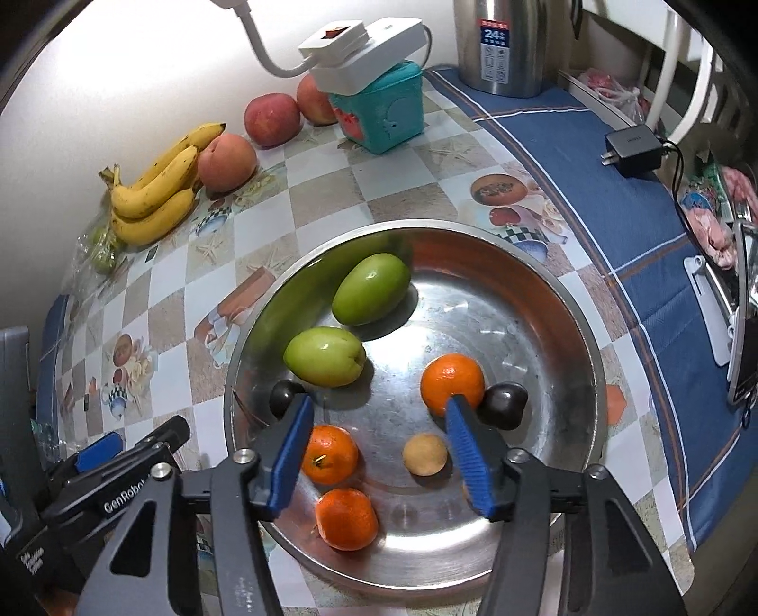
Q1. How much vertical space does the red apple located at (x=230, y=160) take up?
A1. Around 56 mm.

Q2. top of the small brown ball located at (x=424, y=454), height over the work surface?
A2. Around 21 mm.

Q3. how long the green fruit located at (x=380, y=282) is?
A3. Around 55 mm.

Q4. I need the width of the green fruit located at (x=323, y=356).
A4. Around 36 mm.

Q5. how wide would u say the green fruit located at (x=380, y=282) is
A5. Around 35 mm.

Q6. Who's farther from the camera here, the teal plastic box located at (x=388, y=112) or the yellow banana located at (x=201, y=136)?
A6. The yellow banana.

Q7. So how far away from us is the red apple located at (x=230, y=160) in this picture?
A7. Around 252 mm.

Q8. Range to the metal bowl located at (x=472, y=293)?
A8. Around 192 mm.

